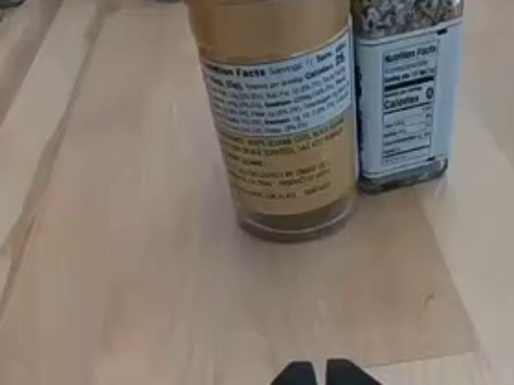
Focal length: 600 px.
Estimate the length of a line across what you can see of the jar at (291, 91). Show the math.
Actual size ≈ 5.5 cm
Edges: (208, 96), (353, 89)
Apparent size = √((353 - 208)² + (96 - 89)²) = 145 px
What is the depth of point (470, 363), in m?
0.203
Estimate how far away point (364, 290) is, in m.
0.234
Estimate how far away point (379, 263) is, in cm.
24.4
